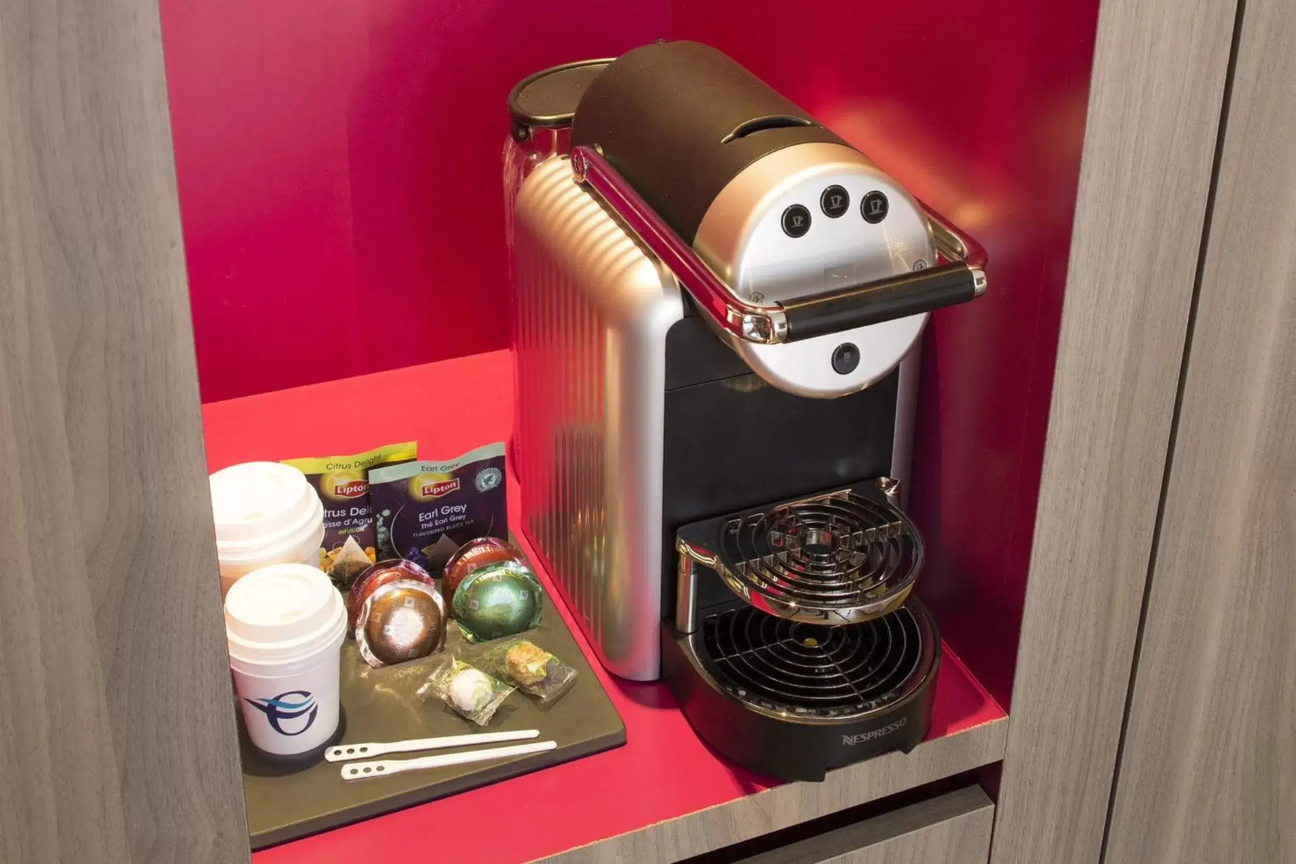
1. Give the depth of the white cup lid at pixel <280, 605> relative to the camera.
129 cm
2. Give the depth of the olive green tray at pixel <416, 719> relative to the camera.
134 cm
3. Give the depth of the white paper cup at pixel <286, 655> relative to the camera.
127 cm
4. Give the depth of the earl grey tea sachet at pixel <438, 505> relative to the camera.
145 cm
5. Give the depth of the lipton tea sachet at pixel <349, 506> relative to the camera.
144 cm
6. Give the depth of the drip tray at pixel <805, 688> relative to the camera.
133 cm
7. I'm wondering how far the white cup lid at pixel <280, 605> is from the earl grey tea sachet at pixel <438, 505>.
18 cm
